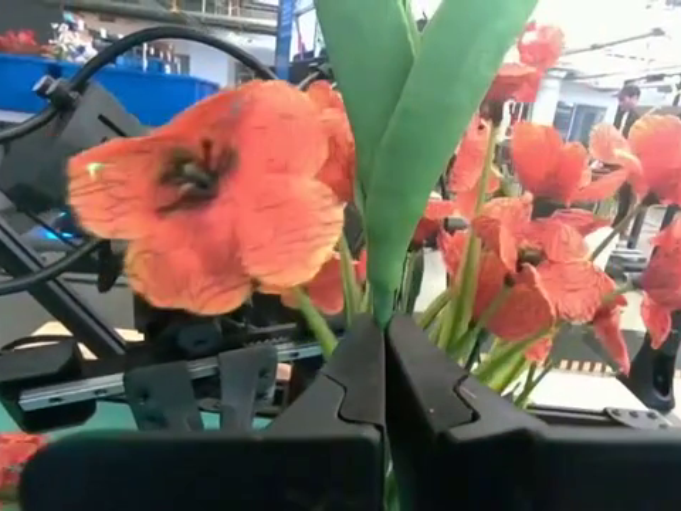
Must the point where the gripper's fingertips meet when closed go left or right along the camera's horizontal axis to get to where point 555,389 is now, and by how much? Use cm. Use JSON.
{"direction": "right", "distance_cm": 25.2}

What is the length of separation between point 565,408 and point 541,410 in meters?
0.031

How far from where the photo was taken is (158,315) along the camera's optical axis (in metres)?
0.232

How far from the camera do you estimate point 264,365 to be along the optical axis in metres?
0.229

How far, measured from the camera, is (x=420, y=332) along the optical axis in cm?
9.3

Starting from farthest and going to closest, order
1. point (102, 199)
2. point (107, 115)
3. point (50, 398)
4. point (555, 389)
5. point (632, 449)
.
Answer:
point (555, 389), point (107, 115), point (50, 398), point (102, 199), point (632, 449)

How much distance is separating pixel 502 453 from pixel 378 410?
0.021 metres

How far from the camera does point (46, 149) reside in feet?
0.761

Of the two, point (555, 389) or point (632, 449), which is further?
point (555, 389)

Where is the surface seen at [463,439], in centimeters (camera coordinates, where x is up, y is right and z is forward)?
(-2.2, 1.5, 5.6)

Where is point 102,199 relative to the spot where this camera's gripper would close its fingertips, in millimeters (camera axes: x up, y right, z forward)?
(35, -79, 22)

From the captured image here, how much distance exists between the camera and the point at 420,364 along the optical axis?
78mm

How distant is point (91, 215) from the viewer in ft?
0.426

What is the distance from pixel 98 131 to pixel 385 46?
0.201 metres

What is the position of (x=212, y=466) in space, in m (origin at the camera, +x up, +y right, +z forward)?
(-0.016, -0.010, 0.034)

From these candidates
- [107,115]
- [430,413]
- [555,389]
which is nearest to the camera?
[430,413]

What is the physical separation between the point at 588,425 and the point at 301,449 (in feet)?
1.792

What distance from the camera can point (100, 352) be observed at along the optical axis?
415mm

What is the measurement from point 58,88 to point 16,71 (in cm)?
199.7

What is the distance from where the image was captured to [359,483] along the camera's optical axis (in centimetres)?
3.5

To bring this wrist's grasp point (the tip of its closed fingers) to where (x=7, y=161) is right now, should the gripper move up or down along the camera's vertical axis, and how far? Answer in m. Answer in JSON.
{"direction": "up", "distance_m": 0.068}

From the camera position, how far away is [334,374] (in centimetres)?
7.4

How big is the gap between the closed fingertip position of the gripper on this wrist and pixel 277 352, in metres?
0.133

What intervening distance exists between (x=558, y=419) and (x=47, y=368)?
475 mm

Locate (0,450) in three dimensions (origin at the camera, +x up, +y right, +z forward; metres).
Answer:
(-0.143, -0.248, 0.330)

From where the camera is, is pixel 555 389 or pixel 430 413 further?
pixel 555 389

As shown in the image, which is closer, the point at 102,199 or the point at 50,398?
the point at 102,199
